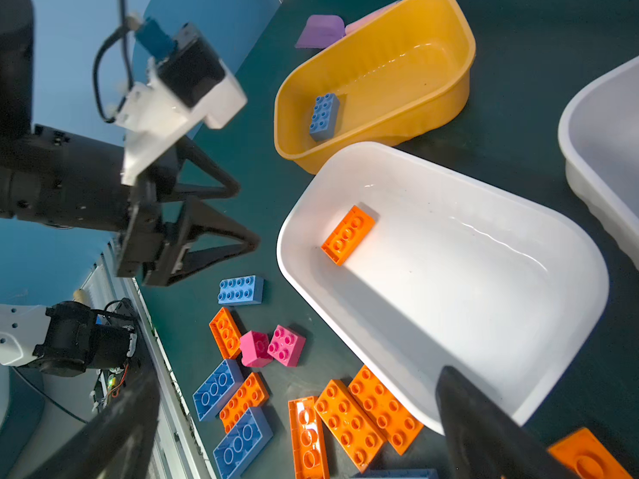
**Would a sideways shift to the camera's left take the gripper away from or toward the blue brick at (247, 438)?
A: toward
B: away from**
A: toward

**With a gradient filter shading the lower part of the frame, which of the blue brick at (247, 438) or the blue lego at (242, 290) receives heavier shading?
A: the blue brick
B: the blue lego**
A: the blue brick

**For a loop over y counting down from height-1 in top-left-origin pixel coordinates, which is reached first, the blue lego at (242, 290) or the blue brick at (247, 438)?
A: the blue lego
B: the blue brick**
B: the blue brick

